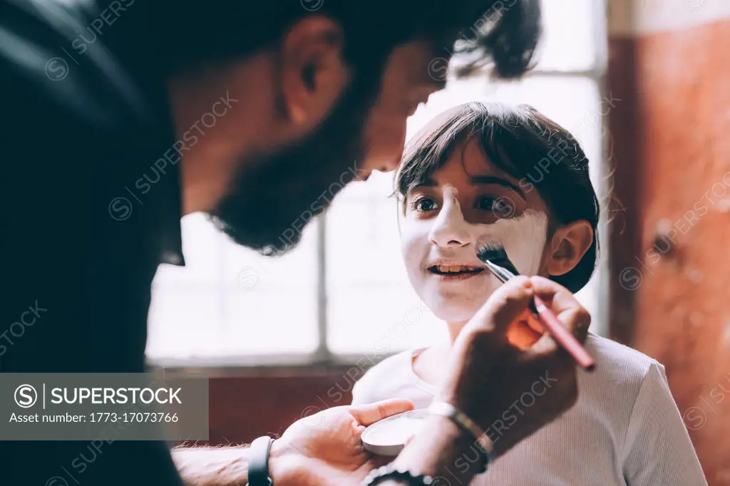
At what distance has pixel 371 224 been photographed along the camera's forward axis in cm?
77

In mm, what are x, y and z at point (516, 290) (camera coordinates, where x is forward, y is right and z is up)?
(619, 153, -48)

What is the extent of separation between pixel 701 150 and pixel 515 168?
0.25 meters

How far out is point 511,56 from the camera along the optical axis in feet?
2.48

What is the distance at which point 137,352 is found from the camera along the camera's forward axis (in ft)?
2.26

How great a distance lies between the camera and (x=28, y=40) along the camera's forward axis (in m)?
0.64

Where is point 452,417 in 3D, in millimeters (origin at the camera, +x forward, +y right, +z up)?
(628, 90, -179)

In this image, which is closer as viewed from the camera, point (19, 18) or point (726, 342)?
point (19, 18)

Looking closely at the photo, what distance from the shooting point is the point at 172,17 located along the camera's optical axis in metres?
0.69

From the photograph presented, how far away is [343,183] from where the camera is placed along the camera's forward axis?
780mm

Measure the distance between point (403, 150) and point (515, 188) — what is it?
0.48 feet

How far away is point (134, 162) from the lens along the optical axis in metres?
0.69

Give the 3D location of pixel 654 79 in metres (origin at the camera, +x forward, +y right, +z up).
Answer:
(0.77, 0.36, 0.21)

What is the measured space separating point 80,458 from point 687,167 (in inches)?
31.6

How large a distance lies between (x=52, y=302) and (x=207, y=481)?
11.7 inches

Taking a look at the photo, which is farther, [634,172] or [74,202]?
[634,172]

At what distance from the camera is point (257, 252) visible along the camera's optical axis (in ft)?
2.55

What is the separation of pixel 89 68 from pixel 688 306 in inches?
29.6

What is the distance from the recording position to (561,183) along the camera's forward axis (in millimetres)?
737

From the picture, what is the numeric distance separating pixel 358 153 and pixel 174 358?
35cm
